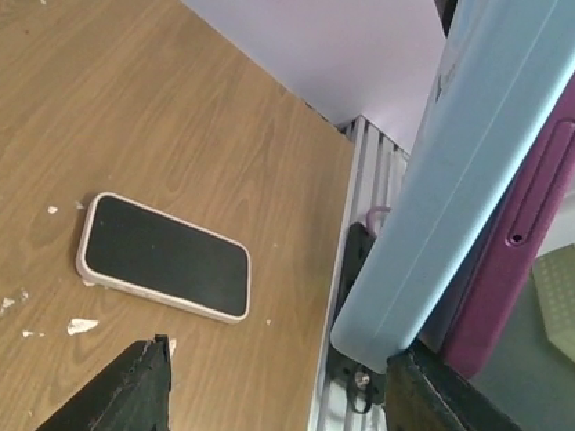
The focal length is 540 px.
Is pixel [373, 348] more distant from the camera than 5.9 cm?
yes
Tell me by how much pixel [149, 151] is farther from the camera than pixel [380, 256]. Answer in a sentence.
The offset in depth of pixel [149, 151] relative to pixel [380, 256] is 41.3 cm.
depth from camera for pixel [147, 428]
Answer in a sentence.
The distance between the lens and pixel [147, 428] is 8.6 cm.
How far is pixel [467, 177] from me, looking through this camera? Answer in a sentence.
Pixel [467, 177] lies at roughly 7.3 cm from the camera.
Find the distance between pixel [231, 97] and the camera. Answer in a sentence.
The distance between the lens and pixel [231, 97] is 61.3 cm.
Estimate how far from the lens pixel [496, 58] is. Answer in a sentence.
The photo places pixel [496, 58] at a depth of 6.4 cm.
